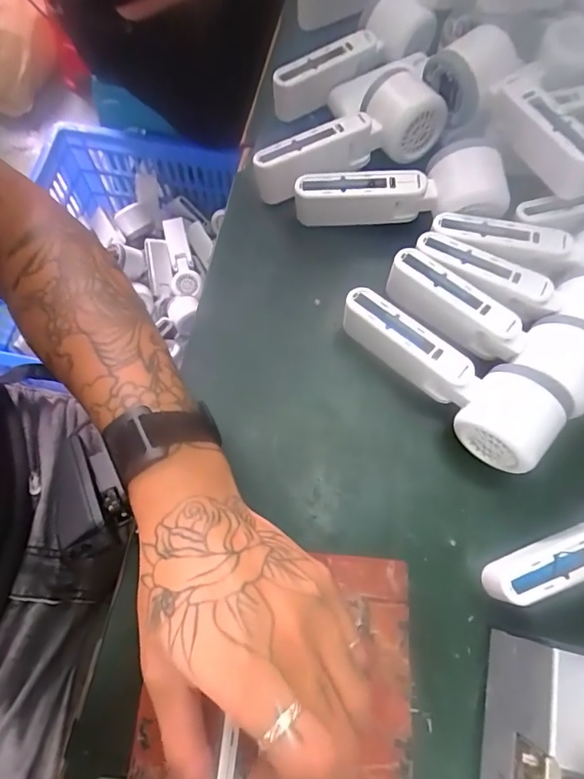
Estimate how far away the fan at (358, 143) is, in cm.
39.2
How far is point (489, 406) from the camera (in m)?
0.303
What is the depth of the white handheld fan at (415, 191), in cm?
37.6
